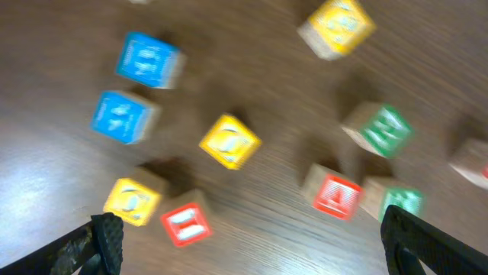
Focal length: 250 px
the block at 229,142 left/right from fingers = Left: 1 centimeter.
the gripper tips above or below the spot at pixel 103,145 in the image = Below.
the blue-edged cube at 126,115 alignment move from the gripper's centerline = Left: 8 centimeters / up: 1 centimeter.
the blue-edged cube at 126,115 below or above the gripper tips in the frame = Above.
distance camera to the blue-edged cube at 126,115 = 17 centimeters.
